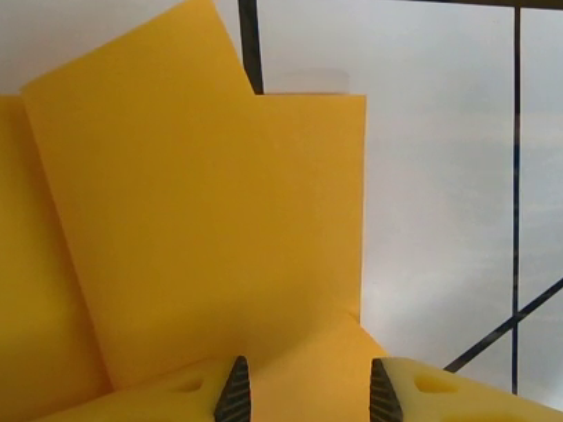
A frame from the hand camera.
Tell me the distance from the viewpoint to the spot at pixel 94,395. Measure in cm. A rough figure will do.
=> 8 cm.
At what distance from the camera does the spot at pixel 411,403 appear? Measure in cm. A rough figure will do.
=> 7 cm.
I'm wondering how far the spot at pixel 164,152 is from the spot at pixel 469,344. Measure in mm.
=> 115 mm.
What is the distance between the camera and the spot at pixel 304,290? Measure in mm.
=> 104 mm.
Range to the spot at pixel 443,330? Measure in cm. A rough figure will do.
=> 15 cm.
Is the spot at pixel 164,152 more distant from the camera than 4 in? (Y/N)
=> N.
